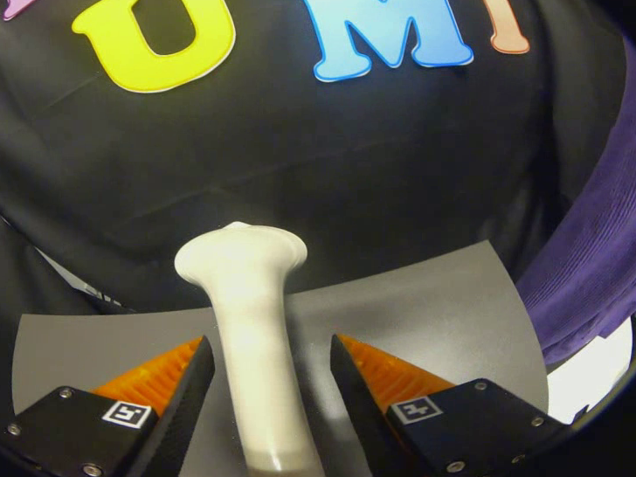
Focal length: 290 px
[request] quick q: the spot at <202, 22> farther from cam than the grey mat at pixel <452, 307>?
[reply] Yes.
[request] Looking at this photo, what's the depth of the spot at <183, 143>? Tell me briefly.
[reply] Looks like 493 mm.
[request] Let me check the distance from the spot at <97, 55> to the grey mat at pixel <452, 307>. Tell me briefly.
[reply] Approximately 662 mm.
[request] Which one is closer to the lens, the spot at <321, 432> or the spot at <260, 155>, in this image? Answer in a sentence.
[reply] The spot at <321, 432> sits closer.
[request] What's the depth to the spot at <280, 37>? Tell me briefly.
[reply] Close to 394 mm.
[request] What's the distance from my viewpoint to the spot at <97, 55>? Tell me briefly.
[reply] Roughly 291 mm.
[request] Calculate the distance from the spot at <280, 37> to the spot at <260, 155>. Answer in a sentence.
[reply] It's about 283 mm.
